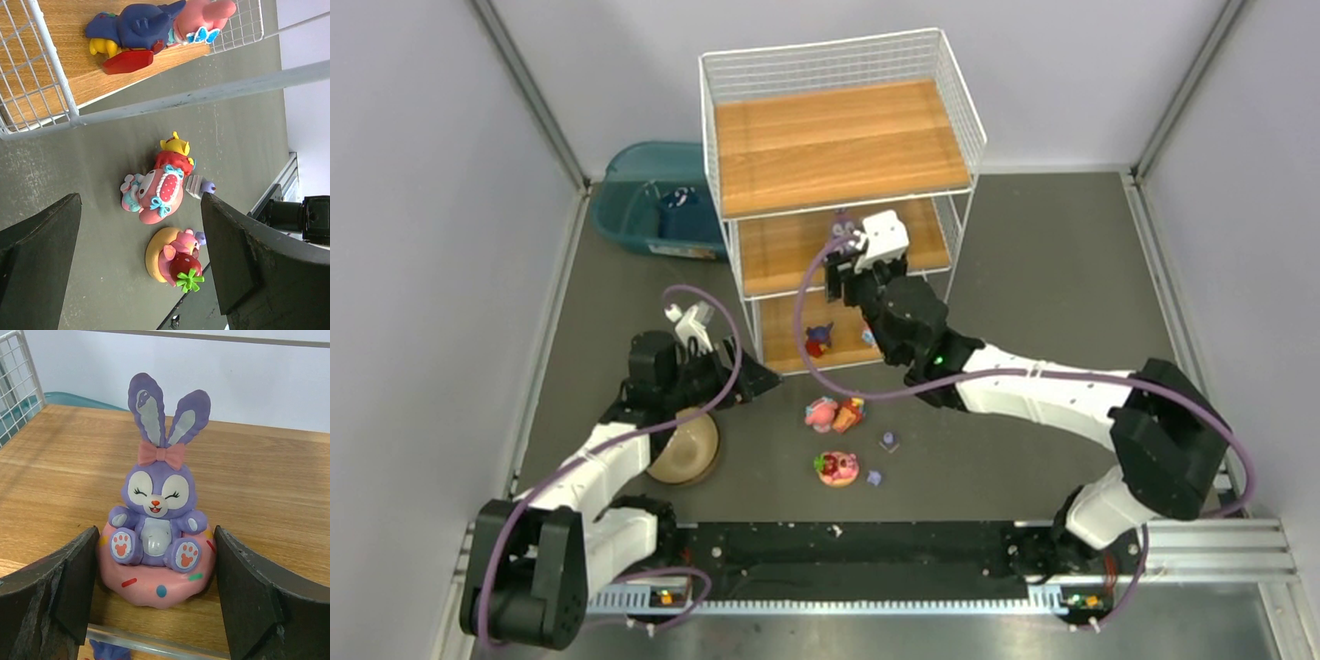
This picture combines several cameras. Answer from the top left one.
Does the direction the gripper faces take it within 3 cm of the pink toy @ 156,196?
nope
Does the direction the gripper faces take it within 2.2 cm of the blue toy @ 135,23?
nope
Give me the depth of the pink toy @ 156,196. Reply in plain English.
The camera's distance to the pink toy @ 156,196 comes out to 21.4 cm.
